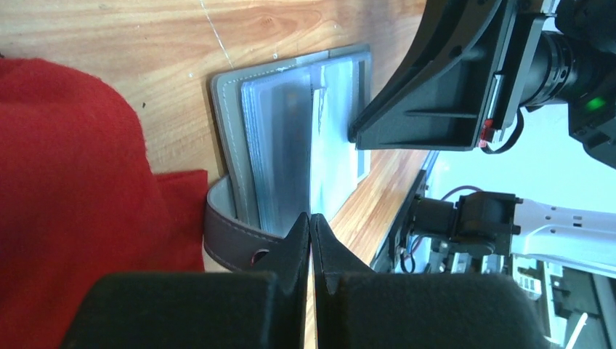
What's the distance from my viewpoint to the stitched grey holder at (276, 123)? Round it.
Maybe 15 cm.
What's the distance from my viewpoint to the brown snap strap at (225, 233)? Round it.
Maybe 11 cm.
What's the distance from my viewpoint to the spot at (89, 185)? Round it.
Maybe 7 cm.
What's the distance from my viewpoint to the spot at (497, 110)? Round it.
Maybe 21 cm.
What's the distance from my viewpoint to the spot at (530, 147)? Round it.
Maybe 65 cm.
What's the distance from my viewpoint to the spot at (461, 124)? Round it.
Maybe 22 cm.
